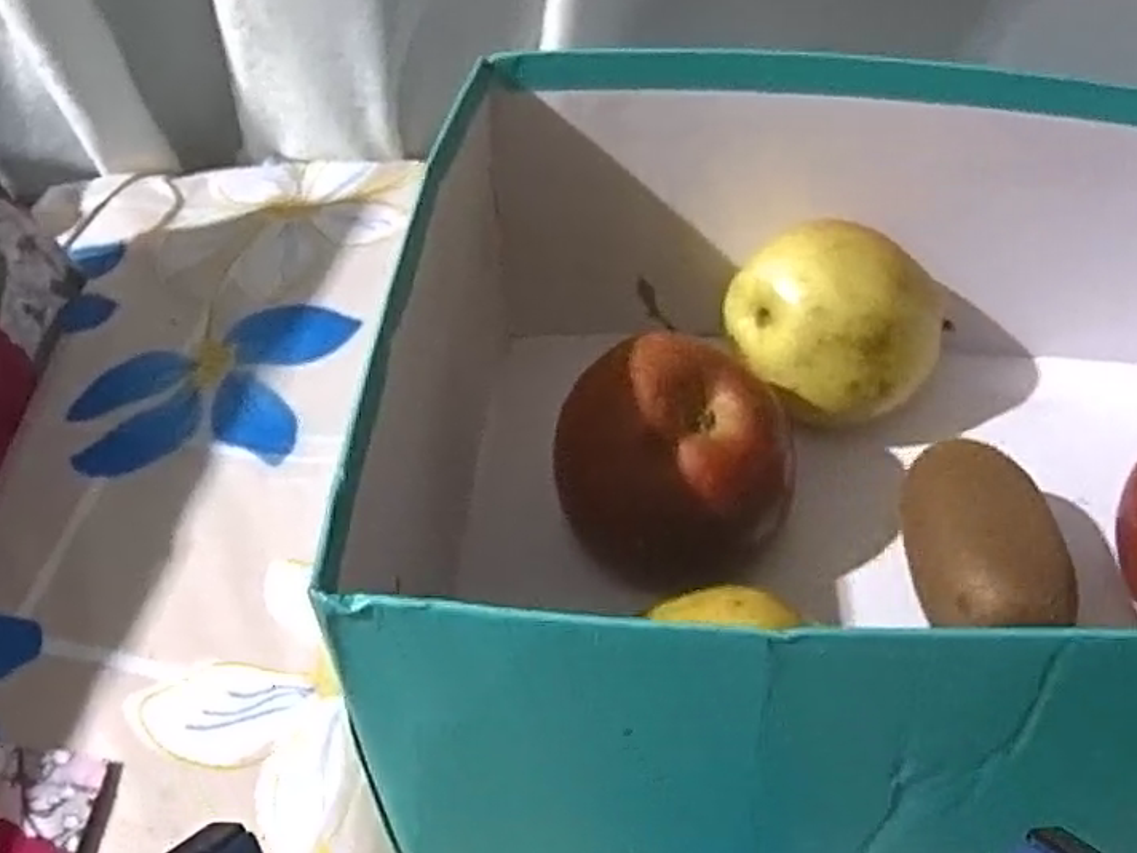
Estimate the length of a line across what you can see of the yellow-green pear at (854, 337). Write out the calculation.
Physical size ~ 6.4 cm
Opposite edges: (763, 243), (912, 397)
Apparent size = sqrt((912 - 763)**2 + (397 - 243)**2) = 214 px
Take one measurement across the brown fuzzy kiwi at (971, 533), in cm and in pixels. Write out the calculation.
Physical size ~ 4.2 cm
Opposite edges: (901, 535), (1061, 531)
Apparent size = sqrt((1061 - 901)**2 + (535 - 531)**2) = 160 px
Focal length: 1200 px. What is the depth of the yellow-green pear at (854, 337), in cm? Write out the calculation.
Distance = focal length * physical size / apparent size = 1200 * 6.4 / 214 = 35.9 cm
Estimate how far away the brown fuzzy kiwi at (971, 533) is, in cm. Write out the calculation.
Distance = focal length * physical size / apparent size = 1200 * 4.2 / 160 = 31.5 cm
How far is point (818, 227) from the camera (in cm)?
34.3
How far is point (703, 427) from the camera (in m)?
0.307
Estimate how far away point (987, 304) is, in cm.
38.4
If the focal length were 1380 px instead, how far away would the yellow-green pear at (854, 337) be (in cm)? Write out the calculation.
Distance = focal length * physical size / apparent size = 1380 * 6.4 / 214 = 41.3 cm
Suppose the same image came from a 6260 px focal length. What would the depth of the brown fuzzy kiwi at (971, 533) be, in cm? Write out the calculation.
Distance = focal length * physical size / apparent size = 6260 * 4.2 / 160 = 164.3 cm
